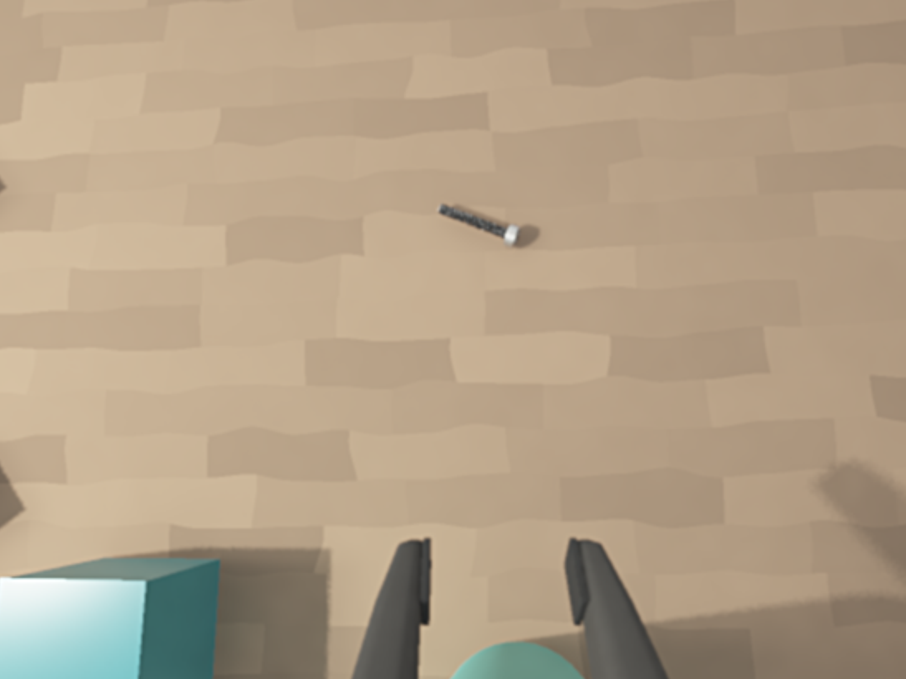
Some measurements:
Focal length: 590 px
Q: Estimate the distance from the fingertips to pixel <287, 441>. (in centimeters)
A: Looks like 14.5 cm.
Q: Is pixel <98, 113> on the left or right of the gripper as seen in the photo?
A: Left!
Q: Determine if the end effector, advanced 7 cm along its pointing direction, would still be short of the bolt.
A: Yes
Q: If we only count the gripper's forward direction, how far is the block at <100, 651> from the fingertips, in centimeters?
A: Close to 1.7 cm.
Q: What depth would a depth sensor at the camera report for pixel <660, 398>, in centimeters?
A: The camera is 23.6 cm from pixel <660, 398>.
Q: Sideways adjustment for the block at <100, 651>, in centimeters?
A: About 12.3 cm to the left.
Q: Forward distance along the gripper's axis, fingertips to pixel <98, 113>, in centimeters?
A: Looks like 22.3 cm.
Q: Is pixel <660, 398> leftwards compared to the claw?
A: No
